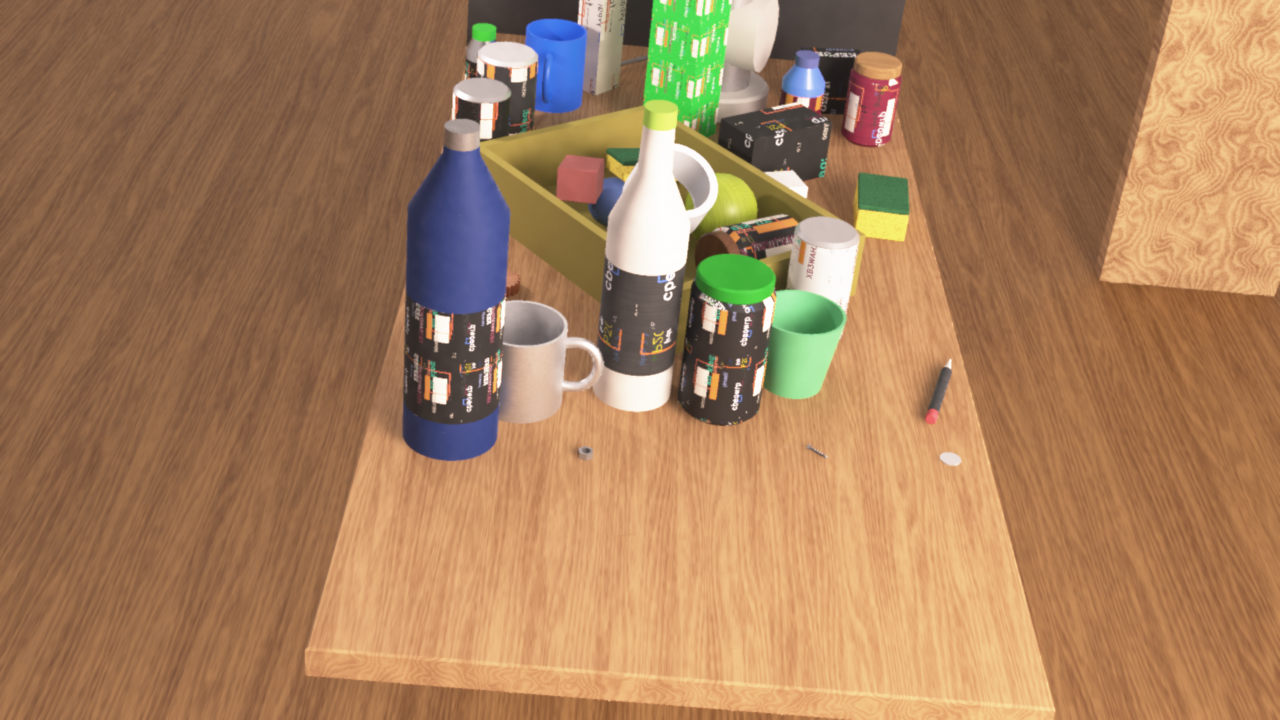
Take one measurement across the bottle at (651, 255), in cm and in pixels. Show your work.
Real size: about 7.4 cm
Edges: (605, 251), (685, 259)
Size in the image = sqrt((685 - 605)^2 + (259 - 251)^2) = 80 px
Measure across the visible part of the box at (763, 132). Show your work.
Real size: about 14.0 cm
Edges: (720, 122), (827, 148)
Size in the image = sqrt((827 - 720)^2 + (148 - 122)^2) = 110 px
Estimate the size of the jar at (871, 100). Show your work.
Real size: about 12.0 cm
Edges: (864, 146), (879, 53)
Size in the image = sqrt((879 - 864)^2 + (146 - 53)^2) = 94 px
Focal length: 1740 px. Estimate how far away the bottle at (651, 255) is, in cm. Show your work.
Depth = focal length * real size / size in the image = 1740 * 7.4 / 80 = 160.9 cm
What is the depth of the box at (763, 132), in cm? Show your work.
Depth = focal length * real size / size in the image = 1740 * 14.0 / 110 = 221.5 cm
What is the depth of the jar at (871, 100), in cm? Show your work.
Depth = focal length * real size / size in the image = 1740 * 12.0 / 94 = 222.1 cm
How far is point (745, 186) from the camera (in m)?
1.94
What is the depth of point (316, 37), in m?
4.29
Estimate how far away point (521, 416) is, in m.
1.64
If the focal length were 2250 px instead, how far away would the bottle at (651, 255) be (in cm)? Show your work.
Depth = focal length * real size / size in the image = 2250 * 7.4 / 80 = 208.1 cm
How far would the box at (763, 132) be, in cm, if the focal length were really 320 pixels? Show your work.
Depth = focal length * real size / size in the image = 320 * 14.0 / 110 = 40.7 cm
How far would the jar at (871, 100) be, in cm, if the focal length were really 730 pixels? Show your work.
Depth = focal length * real size / size in the image = 730 * 12.0 / 94 = 93.2 cm
